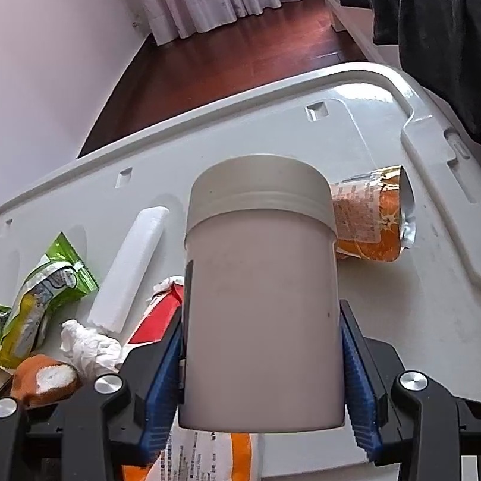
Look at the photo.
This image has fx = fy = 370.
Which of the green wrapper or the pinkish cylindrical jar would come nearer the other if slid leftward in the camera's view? the pinkish cylindrical jar
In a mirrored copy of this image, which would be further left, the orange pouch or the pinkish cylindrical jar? the orange pouch
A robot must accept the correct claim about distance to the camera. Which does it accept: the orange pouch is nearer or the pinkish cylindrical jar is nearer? the pinkish cylindrical jar is nearer
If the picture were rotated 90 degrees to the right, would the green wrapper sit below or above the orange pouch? above
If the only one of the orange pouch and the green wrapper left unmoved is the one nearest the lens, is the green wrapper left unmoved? no
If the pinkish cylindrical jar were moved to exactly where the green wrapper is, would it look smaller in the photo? yes
